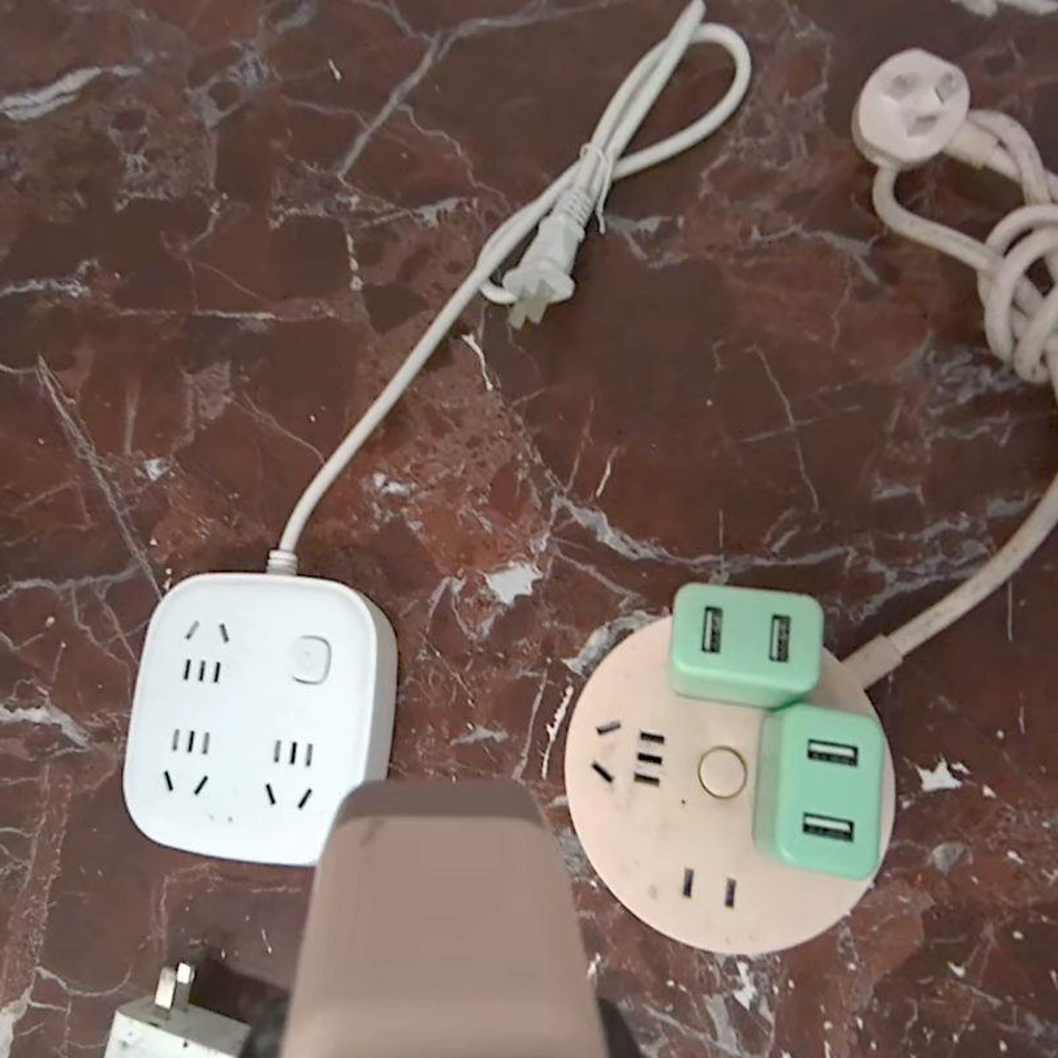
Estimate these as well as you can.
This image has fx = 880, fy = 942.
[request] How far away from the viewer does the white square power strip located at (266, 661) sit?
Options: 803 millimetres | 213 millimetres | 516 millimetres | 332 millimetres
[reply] 332 millimetres
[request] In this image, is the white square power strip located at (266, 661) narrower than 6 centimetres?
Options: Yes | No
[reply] No
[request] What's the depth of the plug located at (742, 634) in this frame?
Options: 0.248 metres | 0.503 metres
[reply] 0.248 metres
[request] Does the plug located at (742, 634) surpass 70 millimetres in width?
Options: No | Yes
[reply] No
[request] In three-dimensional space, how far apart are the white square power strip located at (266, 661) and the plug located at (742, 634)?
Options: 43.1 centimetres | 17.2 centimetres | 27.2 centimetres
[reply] 17.2 centimetres
